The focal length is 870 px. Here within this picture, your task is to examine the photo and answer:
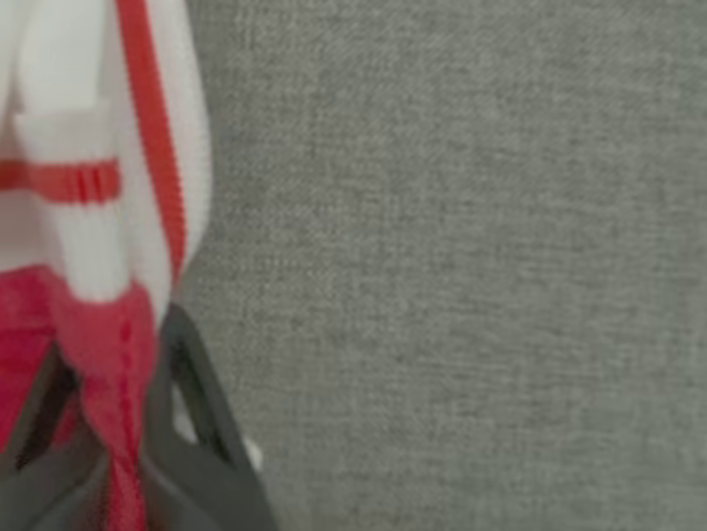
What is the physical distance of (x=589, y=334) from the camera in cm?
13.7

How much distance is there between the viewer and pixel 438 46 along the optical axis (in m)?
0.134

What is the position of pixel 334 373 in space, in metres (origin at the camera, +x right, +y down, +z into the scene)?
(-0.003, 0.015, 0.127)

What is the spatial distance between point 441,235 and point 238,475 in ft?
0.208

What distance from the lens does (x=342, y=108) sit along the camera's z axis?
0.423 feet

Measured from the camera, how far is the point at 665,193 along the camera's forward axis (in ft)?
0.465

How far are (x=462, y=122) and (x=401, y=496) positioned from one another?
0.053 m

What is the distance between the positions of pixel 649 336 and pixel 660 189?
21mm

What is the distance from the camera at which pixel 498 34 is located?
5.36 inches

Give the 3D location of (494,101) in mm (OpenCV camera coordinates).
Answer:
(20, -24, 135)

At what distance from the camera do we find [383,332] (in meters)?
0.129

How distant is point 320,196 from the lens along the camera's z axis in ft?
0.417

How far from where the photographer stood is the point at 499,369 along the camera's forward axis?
0.133m

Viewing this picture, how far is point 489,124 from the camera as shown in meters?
0.135

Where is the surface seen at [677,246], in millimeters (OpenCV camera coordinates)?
(45, -3, 142)
